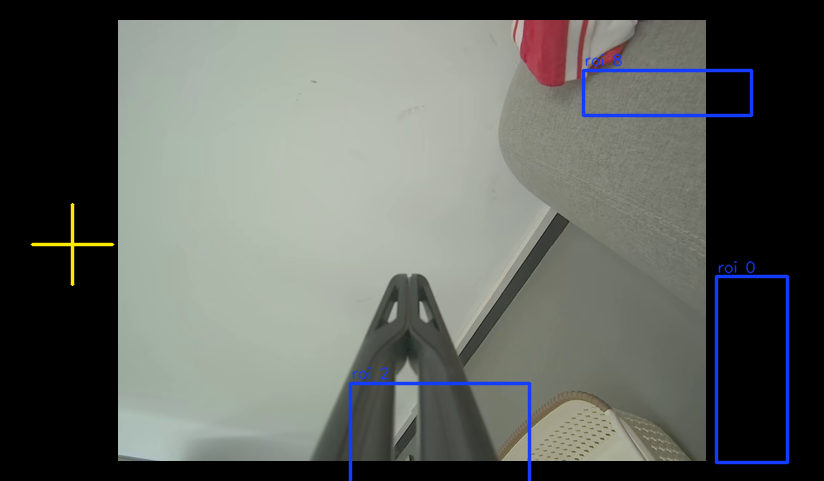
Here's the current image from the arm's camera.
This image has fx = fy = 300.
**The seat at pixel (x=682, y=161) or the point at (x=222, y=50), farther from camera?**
The point at (x=222, y=50)

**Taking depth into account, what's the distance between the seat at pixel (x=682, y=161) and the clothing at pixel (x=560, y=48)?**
About 12.6 cm

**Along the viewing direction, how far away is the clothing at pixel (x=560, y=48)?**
About 23.4 cm

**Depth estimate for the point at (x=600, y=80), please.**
About 24.0 cm

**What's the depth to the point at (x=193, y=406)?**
About 82.6 cm

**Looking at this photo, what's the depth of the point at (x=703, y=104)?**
About 16.2 cm

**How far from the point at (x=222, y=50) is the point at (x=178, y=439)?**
About 113.2 cm

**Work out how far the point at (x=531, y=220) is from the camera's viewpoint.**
About 69.0 cm

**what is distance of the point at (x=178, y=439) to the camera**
About 88.5 cm

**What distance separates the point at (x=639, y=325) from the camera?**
About 47.7 cm

